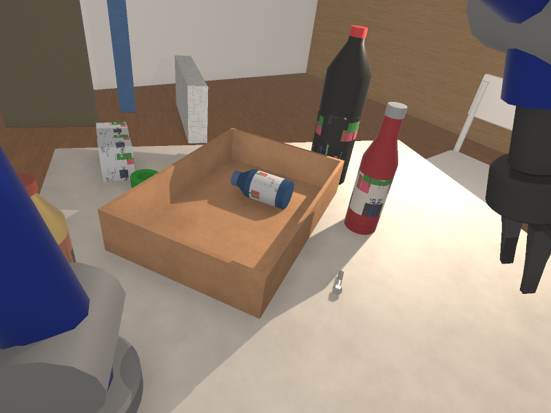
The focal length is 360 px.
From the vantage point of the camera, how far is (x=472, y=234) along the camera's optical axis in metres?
0.702

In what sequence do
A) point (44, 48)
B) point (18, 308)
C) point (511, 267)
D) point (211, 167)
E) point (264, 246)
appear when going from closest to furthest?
1. point (18, 308)
2. point (264, 246)
3. point (511, 267)
4. point (211, 167)
5. point (44, 48)

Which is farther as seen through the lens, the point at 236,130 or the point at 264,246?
the point at 236,130

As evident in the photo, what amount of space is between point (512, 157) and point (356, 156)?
630mm

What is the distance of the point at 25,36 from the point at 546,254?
2.836 metres

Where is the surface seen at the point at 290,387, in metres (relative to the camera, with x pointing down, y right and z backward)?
(0.202, 0.016, -0.402)

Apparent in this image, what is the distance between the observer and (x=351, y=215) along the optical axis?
2.138ft

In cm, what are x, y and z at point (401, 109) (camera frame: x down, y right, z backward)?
(-14.6, 19.0, -54.3)

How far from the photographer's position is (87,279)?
319 mm

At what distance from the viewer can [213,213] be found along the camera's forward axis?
65.1 cm

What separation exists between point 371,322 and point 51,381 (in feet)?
1.228

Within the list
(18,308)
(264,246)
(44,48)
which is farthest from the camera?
(44,48)

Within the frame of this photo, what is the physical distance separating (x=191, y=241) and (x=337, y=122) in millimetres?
364

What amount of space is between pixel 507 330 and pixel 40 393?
1.833 ft

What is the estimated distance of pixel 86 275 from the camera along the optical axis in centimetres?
32.2

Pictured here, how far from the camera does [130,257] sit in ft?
1.732

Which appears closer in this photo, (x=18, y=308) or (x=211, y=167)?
(x=18, y=308)

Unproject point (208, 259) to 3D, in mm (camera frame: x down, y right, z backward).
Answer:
(68, -85, -460)

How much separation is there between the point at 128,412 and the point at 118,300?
10.6cm

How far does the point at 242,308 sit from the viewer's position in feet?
1.568

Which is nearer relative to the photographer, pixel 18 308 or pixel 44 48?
pixel 18 308

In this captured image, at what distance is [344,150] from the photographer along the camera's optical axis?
74.9cm

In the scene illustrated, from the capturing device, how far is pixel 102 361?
0.284 meters
